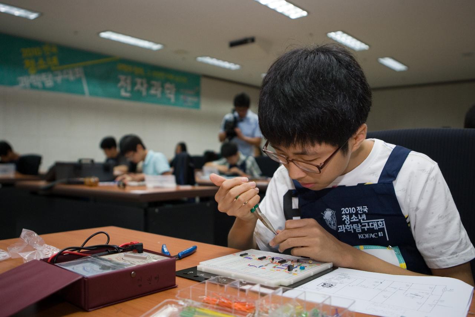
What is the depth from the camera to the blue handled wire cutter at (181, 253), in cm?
86.9
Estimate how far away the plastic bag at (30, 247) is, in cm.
84.4
